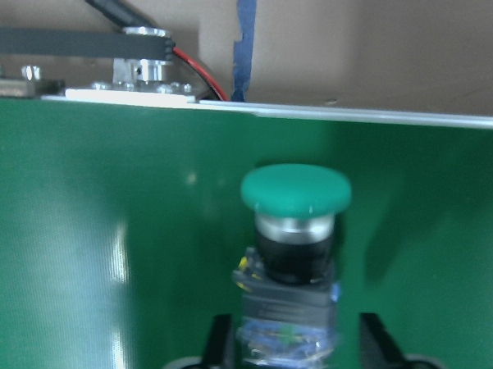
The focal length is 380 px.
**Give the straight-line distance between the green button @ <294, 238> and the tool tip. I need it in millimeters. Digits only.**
47

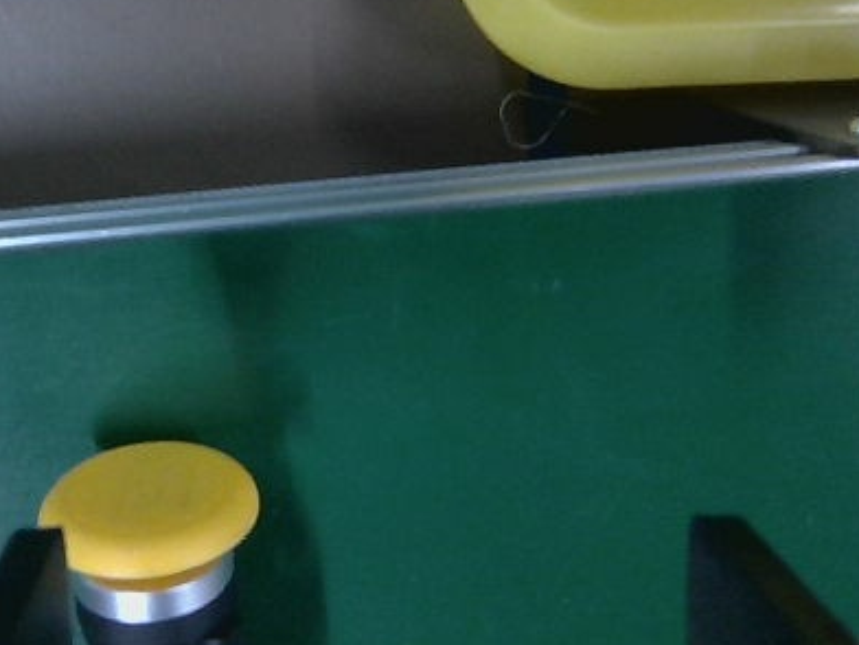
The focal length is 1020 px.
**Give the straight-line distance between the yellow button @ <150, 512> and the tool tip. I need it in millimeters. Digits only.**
51

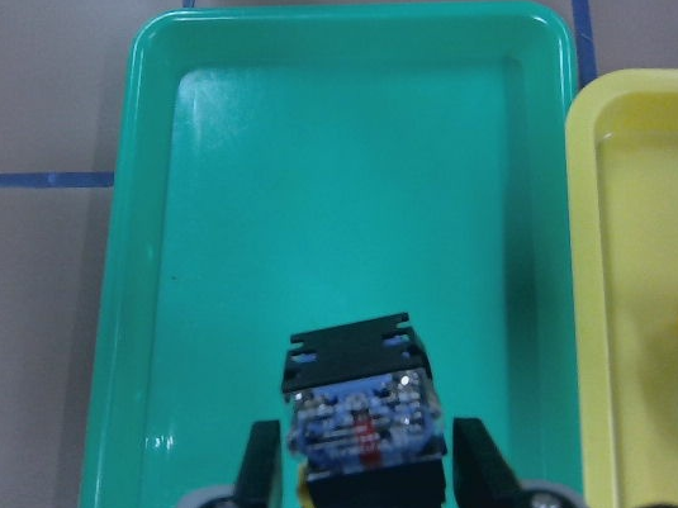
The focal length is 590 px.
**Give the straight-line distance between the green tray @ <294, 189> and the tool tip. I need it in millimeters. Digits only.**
205

